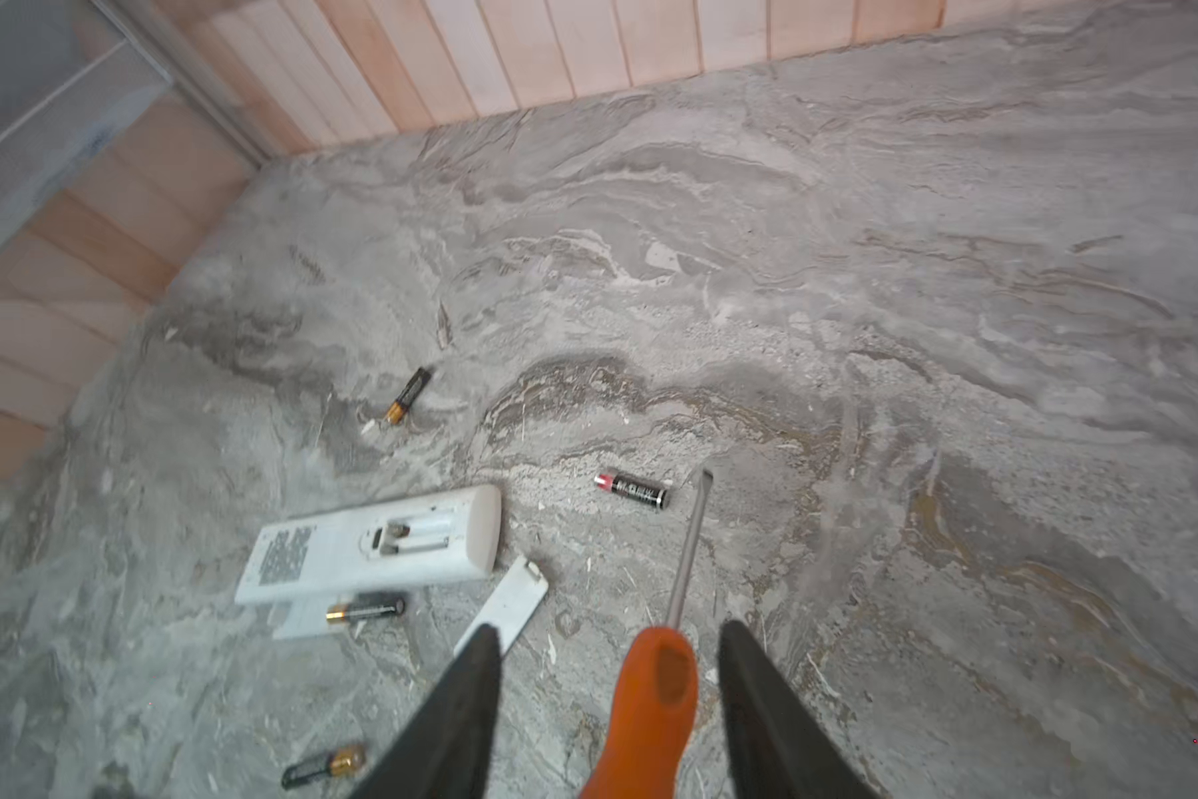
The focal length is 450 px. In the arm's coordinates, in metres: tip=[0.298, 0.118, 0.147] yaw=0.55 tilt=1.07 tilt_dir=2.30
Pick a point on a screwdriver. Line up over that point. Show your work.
Screwdriver: at (659, 650)
Going straight down, the gripper lands at: (697, 675)
Gap right in the image ≈ 0.014 m, after correcting for the viewing angle (in raw pixels, the point is left of the landing spot)
Gap up in the image ≈ -0.002 m
Image right, in the arm's axes = (cos(yaw), sin(yaw)) = (cos(0.55), sin(0.55)) = (0.853, 0.523)
Image up, in the arm's axes = (-sin(yaw), cos(yaw)) = (-0.523, 0.853)
Move = gap right × image right + gap up × image up = 0.014 × (0.853, 0.523) + (-0.002) × (-0.523, 0.853) = (0.013, 0.006) m
Target = tip + move = (0.298, 0.118) + (0.013, 0.006) = (0.311, 0.124) m
Distance to move = √(0.013² + 0.006²) = 0.014 m
Lined up before the move (within 0.02 m)? 0.014 < 0.02, so yes
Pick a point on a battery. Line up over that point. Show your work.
Battery: at (627, 487)
Going straight down, the gripper lands at: (697, 675)
Gap right in the image ≈ -0.029 m
Gap up in the image ≈ 0.086 m
Image right, in the arm's axes = (cos(yaw), sin(yaw)) = (cos(0.55), sin(0.55)) = (0.853, 0.523)
Image up, in the arm's axes = (-sin(yaw), cos(yaw)) = (-0.523, 0.853)
Move = gap right × image right + gap up × image up = -0.029 × (0.853, 0.523) + 0.086 × (-0.523, 0.853) = (-0.070, 0.058) m
Target = tip + move = (0.298, 0.118) + (-0.070, 0.058) = (0.228, 0.176) m
Distance to move = √((-0.070)² + 0.058²) = 0.091 m
Lined up before the move (within 0.02 m)? 0.091 ≥ 0.02, so no
